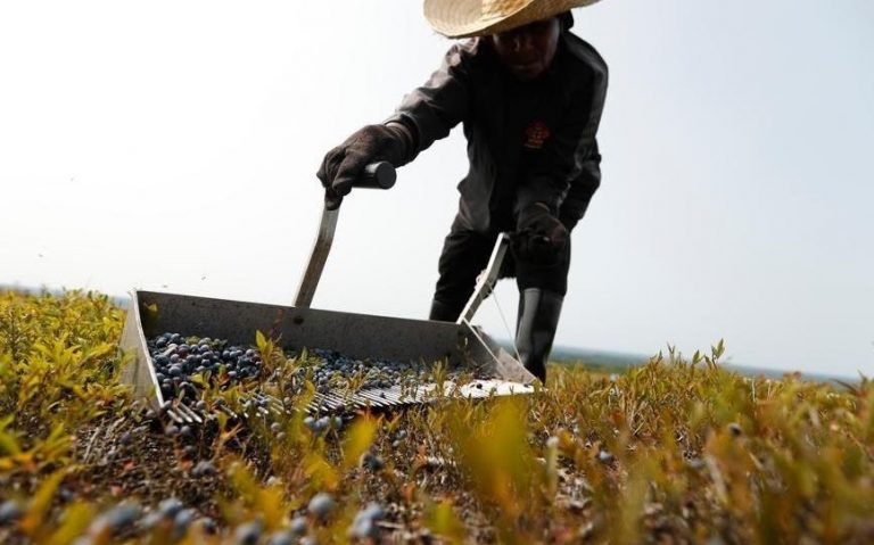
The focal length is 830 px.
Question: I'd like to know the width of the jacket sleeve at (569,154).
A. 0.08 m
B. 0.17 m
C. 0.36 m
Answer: B.

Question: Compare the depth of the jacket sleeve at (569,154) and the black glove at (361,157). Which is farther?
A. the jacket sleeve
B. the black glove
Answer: A.

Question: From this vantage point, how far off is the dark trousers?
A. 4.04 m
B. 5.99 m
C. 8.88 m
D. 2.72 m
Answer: D.

